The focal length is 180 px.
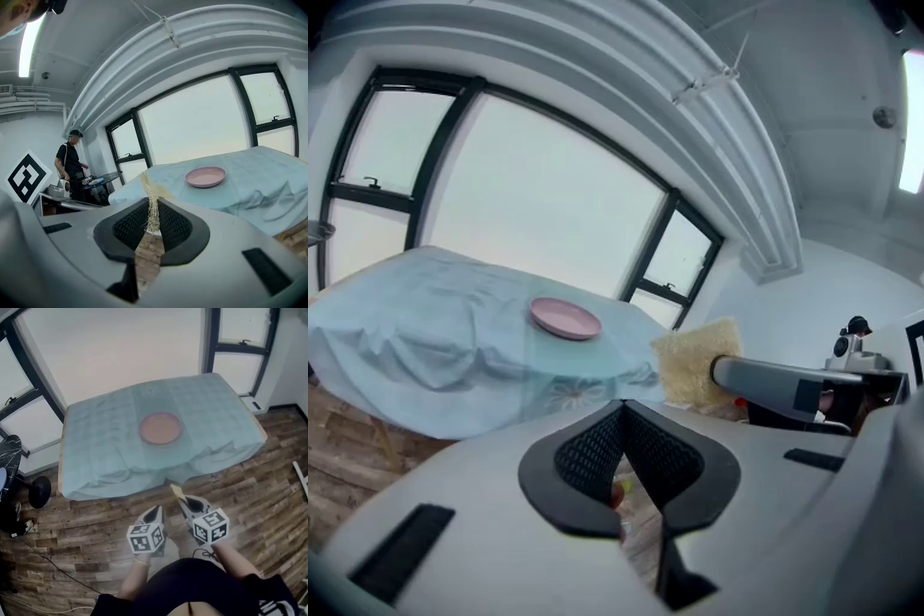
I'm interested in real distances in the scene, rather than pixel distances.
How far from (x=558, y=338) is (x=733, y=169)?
5.291 feet

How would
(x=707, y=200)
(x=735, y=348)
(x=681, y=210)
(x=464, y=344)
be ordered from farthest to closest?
(x=681, y=210), (x=707, y=200), (x=464, y=344), (x=735, y=348)

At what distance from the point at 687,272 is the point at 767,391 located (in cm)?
193.4

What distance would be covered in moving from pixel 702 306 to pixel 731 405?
77.43 inches

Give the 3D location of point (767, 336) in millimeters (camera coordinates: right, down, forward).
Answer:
(1944, 363, 1888)

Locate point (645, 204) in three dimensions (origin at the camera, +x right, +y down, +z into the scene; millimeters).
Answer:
(241, -860, 1382)

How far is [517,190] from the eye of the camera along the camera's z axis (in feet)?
3.25

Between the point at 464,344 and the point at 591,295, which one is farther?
the point at 591,295

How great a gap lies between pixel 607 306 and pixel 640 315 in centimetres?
24.3

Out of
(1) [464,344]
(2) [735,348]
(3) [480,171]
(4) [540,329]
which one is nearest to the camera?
(2) [735,348]

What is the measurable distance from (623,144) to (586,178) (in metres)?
0.37

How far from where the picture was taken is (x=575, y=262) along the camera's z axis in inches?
53.38

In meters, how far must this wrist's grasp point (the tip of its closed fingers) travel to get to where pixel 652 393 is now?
0.54

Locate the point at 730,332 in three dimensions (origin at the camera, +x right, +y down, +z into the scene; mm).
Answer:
(88, 19, 125)

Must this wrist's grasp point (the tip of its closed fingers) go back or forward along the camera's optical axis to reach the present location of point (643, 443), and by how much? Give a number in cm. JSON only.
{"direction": "back", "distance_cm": 2.9}

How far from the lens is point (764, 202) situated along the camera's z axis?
1.13 m

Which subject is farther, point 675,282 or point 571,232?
point 675,282

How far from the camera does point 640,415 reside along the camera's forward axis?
8.4 cm

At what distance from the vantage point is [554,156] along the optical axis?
98.3 cm

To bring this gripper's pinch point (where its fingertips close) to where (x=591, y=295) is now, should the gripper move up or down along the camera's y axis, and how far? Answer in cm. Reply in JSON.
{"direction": "up", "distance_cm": 13.0}

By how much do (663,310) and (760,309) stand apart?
1.41 meters

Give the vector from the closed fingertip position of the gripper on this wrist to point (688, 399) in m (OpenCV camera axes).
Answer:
(0.048, 0.022, 0.026)

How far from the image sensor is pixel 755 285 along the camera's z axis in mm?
2131

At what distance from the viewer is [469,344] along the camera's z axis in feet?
1.01

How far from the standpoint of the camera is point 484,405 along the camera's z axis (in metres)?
0.30

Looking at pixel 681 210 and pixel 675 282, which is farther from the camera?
pixel 675 282

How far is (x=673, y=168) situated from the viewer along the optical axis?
1.07 metres
